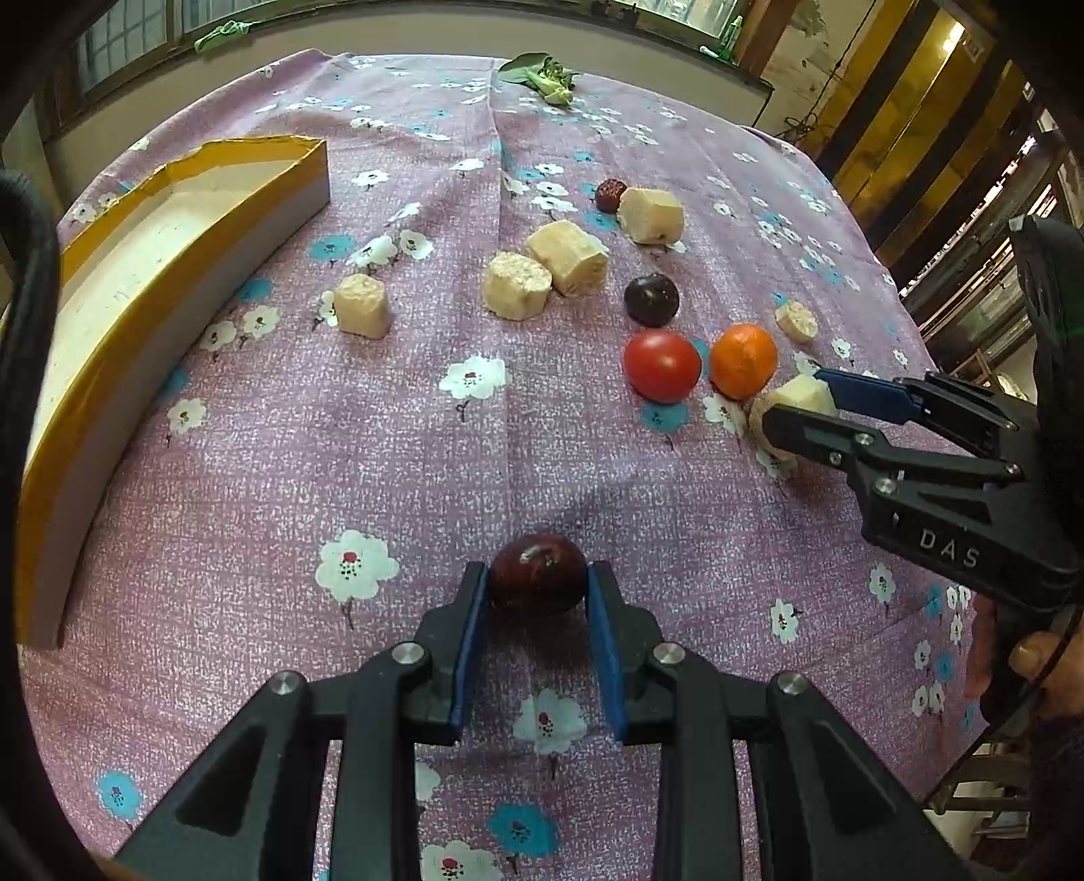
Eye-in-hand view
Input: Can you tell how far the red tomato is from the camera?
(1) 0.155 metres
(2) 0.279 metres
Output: 1
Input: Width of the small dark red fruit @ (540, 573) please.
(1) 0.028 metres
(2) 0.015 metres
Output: 1
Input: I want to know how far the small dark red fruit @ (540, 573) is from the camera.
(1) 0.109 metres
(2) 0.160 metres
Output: 1
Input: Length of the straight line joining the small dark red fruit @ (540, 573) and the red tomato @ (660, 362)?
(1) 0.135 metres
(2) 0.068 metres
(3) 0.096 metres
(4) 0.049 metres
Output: 3
